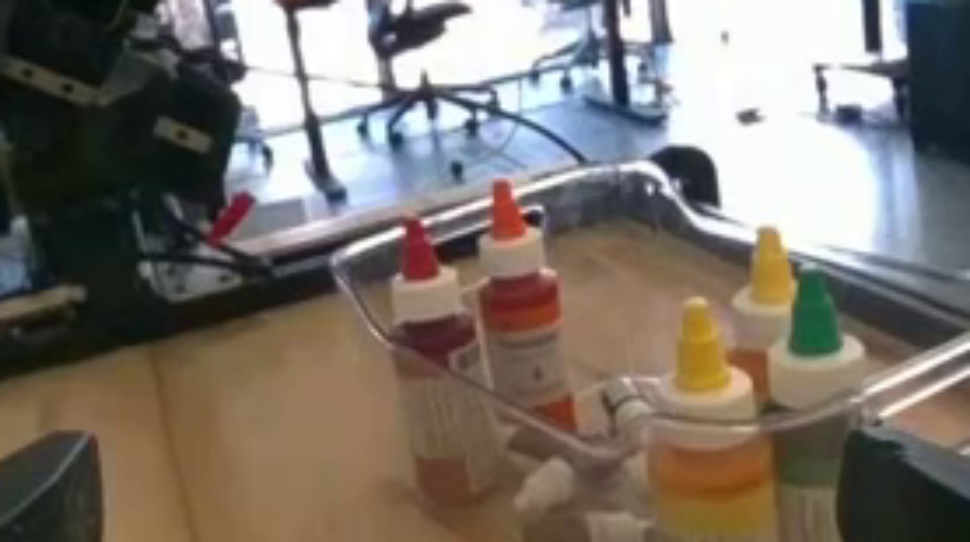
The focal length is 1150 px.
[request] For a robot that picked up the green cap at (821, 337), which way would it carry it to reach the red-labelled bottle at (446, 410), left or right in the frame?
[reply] left
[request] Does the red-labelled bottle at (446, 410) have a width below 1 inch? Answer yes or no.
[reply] No.
